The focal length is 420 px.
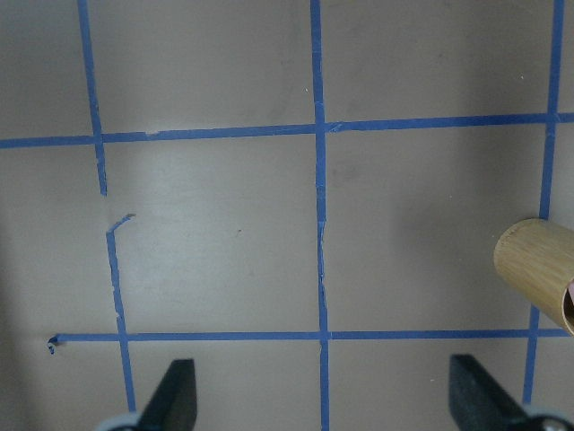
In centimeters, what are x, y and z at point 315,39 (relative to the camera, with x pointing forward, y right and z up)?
(42.6, 2.7, 17.9)

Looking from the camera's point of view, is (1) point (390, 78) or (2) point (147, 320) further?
(2) point (147, 320)

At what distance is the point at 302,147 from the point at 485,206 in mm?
207

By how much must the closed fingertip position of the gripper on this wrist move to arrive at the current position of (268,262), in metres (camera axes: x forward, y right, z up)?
(0.318, -0.035, 0.004)

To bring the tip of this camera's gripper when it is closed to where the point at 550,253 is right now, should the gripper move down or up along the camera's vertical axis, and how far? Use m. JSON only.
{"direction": "up", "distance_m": 0.024}

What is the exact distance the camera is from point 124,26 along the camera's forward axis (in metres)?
0.435

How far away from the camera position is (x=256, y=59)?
433mm

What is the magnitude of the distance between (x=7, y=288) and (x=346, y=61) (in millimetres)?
479

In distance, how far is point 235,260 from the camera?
0.480 m

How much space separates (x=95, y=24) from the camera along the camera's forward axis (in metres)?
0.437

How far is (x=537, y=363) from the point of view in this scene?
482 mm

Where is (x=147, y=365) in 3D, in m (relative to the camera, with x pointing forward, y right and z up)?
(0.516, -0.175, -0.186)

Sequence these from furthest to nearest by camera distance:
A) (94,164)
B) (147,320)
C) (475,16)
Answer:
1. (147,320)
2. (94,164)
3. (475,16)

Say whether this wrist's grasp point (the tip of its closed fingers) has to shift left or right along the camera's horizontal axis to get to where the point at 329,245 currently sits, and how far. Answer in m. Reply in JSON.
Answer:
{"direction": "right", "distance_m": 0.034}

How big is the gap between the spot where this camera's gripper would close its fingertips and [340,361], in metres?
0.360

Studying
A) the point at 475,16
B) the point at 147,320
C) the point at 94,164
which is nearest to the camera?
the point at 475,16

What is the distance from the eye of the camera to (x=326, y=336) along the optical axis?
19.36 inches

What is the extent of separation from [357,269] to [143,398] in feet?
1.033

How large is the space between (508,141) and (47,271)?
0.540m

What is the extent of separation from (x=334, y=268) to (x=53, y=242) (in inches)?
13.03

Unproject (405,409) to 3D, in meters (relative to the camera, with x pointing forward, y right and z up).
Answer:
(0.504, 0.141, -0.234)

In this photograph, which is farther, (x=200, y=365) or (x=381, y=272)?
(x=200, y=365)

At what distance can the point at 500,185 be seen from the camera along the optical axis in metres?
0.443

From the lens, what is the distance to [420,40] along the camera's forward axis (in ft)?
1.376

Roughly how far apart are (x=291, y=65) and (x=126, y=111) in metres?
0.184

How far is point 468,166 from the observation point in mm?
441

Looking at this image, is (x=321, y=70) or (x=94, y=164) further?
(x=94, y=164)
